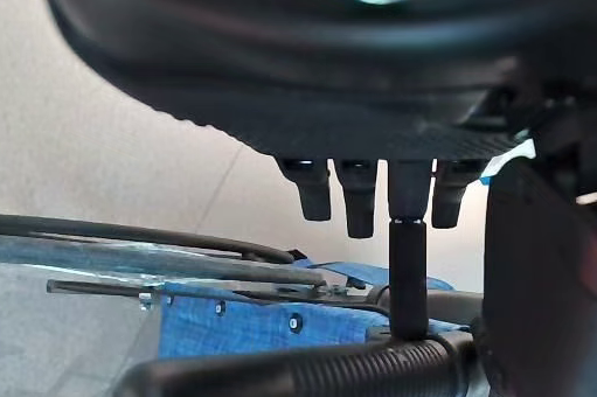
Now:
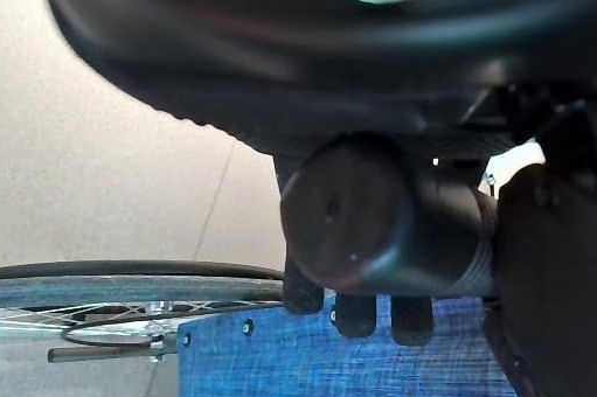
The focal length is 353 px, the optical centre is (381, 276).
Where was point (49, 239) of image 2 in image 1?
[70, 171]
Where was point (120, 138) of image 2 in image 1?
hidden
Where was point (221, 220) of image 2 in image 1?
[237, 180]
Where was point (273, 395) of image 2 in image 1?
hidden
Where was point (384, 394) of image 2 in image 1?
out of view
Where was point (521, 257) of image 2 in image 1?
on the gripper
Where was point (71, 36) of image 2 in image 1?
on the gripper
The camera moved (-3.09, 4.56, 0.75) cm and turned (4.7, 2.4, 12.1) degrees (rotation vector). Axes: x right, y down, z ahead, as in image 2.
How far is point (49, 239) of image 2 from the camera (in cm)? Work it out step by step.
In image 1: (70, 171)
Lens distortion: small
With the camera's turn undone = (70, 171) rotated by (-4.7, -2.4, -12.1) degrees = (35, 268)
Shift in y = 268 - 239 = 29 px
Pixels from centre = 268 - 276 = -8 px
Depth = (focal length × move down - pixels from centre × move ahead) / shift = (353 × 4.56 - (-8) × 0.75) / 29 = (1609.68 - (-6)) / 29 = 1615.68 / 29 = 55.7 cm
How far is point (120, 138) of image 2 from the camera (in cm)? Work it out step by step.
In image 1: hidden, so can't triangulate
Estimated depth ≈ 60.1 cm
